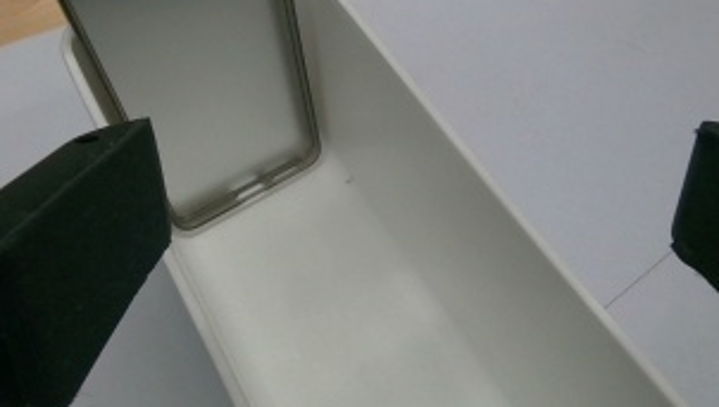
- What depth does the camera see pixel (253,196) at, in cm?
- 25.0cm
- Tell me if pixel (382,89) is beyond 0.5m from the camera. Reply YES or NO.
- NO
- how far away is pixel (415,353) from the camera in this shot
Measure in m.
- 0.222m
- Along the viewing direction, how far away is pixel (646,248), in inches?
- 10.1in
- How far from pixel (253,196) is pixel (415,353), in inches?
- 4.1in
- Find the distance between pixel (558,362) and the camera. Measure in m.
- 0.167m
